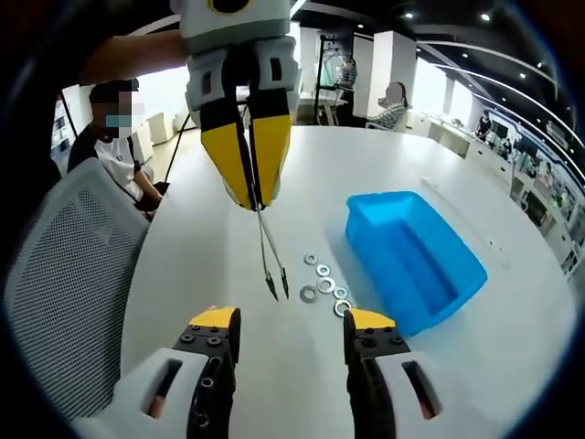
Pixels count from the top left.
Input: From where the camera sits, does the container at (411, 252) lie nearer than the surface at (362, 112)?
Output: yes
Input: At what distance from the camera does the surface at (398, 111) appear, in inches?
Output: 58.3 in
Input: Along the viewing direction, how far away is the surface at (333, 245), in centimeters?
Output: 23.1 cm
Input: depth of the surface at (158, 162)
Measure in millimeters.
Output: 2302 mm
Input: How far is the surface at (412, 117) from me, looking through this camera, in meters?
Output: 2.482 m
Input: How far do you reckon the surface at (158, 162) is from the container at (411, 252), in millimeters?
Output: 3190 mm
